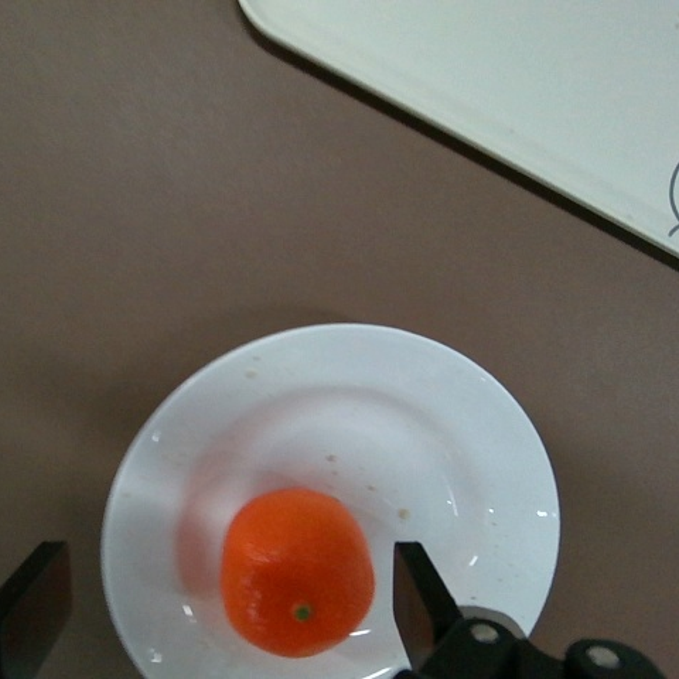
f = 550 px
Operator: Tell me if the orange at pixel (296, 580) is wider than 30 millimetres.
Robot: Yep.
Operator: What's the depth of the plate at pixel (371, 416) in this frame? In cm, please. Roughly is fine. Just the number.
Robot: 28
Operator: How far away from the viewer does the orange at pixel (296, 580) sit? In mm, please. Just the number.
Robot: 227
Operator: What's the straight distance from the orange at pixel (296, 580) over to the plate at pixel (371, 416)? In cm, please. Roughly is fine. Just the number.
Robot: 9
